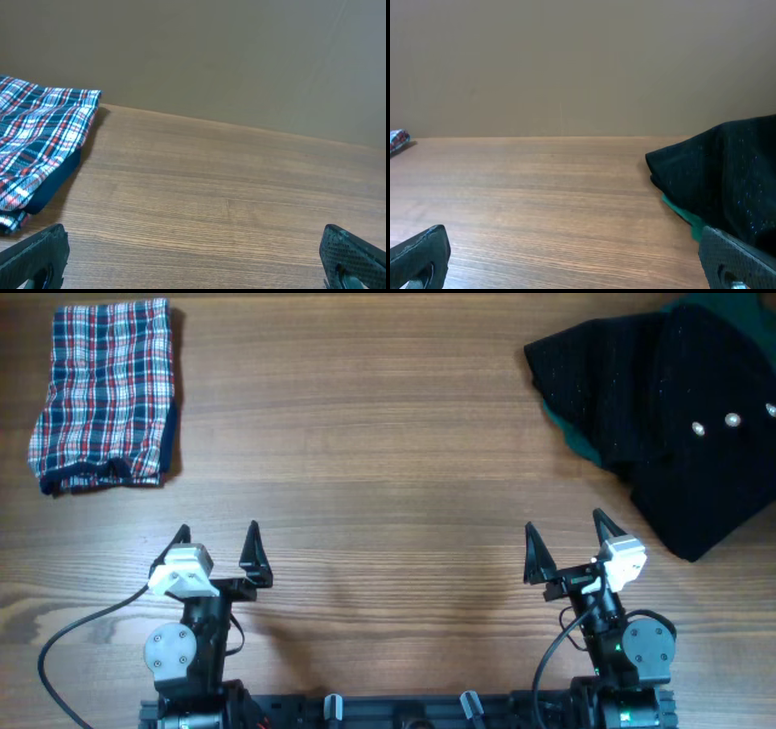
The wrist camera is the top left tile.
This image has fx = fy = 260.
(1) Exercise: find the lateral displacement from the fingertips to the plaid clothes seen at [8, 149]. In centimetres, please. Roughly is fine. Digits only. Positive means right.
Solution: -26
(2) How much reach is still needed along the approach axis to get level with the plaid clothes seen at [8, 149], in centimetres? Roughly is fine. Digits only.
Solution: 25
